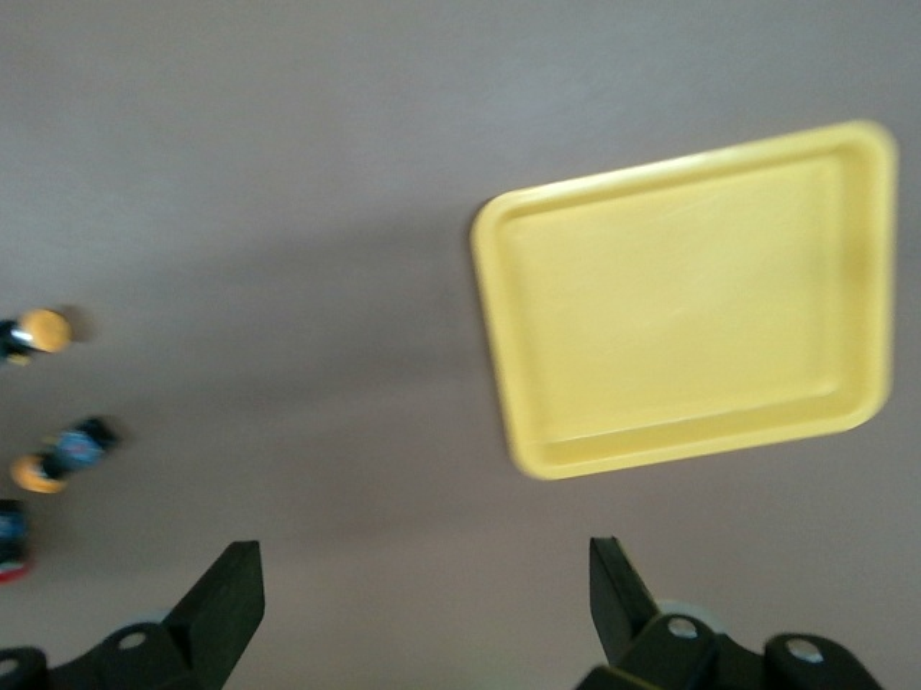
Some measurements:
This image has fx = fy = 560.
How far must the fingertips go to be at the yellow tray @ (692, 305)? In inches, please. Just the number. 16.0
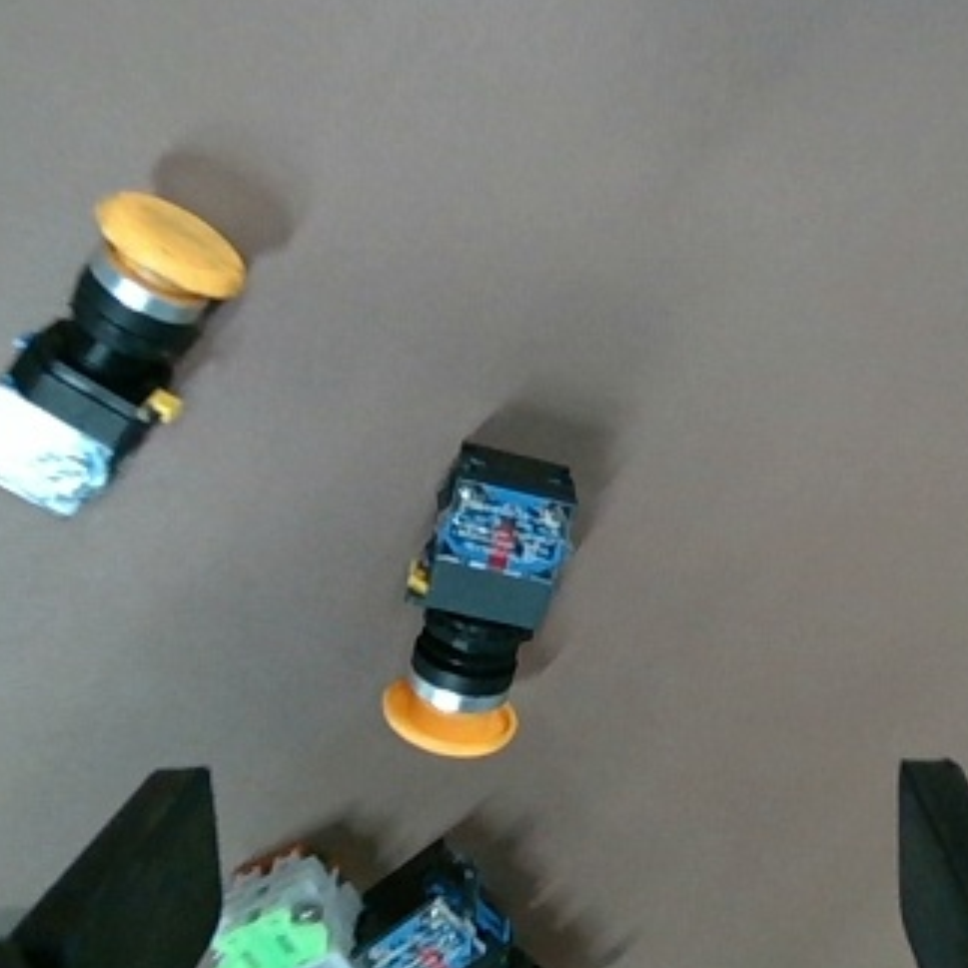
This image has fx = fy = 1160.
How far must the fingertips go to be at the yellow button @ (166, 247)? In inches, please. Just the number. 6.9
